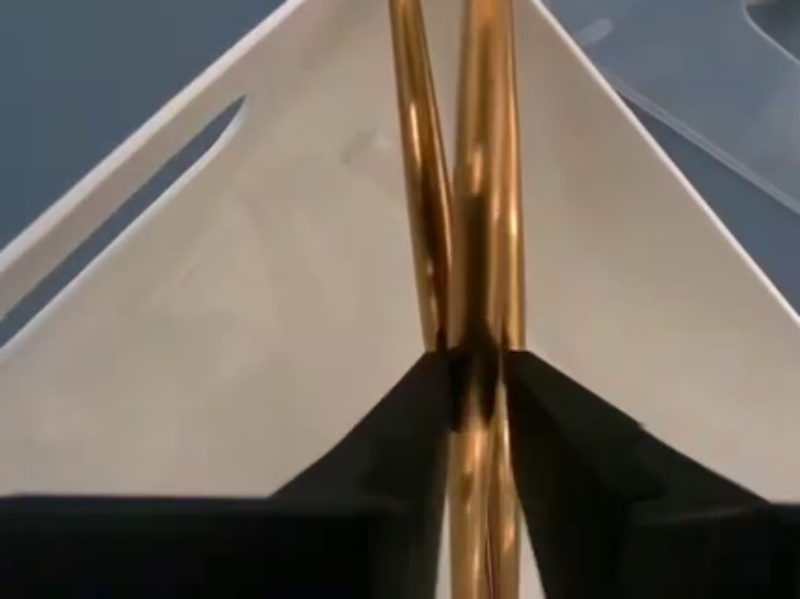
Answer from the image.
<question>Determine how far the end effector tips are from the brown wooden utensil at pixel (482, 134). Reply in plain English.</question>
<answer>Measured at the fingertips, my distance to the brown wooden utensil at pixel (482, 134) is 43 mm.</answer>
